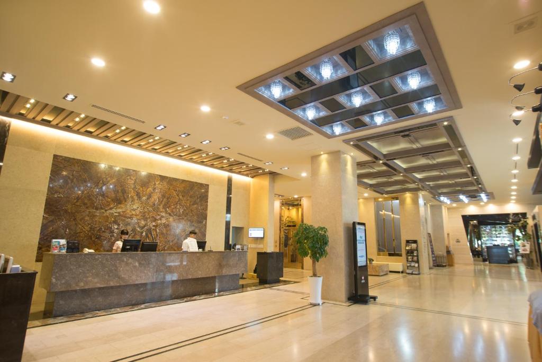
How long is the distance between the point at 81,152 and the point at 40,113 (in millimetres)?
1516

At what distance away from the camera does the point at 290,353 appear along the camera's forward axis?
3.74 meters

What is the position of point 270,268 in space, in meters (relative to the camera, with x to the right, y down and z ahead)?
(-0.03, 3.10, 10.09)

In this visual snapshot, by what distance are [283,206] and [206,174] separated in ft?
21.9

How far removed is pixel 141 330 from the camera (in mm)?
4602

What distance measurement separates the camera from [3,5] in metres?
3.18

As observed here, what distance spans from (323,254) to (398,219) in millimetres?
11849

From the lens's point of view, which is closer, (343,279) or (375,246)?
(343,279)

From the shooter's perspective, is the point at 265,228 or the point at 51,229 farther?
the point at 265,228

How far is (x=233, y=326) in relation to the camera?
4902 millimetres

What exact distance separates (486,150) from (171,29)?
26.0 feet

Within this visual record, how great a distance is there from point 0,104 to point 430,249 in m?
19.5

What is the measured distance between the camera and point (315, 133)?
6566 millimetres

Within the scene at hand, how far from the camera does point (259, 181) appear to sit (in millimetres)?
12703

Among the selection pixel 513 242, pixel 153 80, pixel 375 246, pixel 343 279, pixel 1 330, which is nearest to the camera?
pixel 1 330

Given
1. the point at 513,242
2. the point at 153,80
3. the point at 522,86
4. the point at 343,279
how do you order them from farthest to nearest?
the point at 513,242 → the point at 343,279 → the point at 153,80 → the point at 522,86

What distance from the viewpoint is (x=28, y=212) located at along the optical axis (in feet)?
23.1

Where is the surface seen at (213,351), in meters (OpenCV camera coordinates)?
(-0.77, 2.26, 3.81)

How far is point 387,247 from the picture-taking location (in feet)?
53.3

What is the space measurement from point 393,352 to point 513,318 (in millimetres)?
3633

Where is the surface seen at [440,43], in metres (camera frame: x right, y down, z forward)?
(2.11, -1.71, 3.56)

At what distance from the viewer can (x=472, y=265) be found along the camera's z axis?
19.2 metres

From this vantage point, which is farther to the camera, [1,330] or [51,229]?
[51,229]
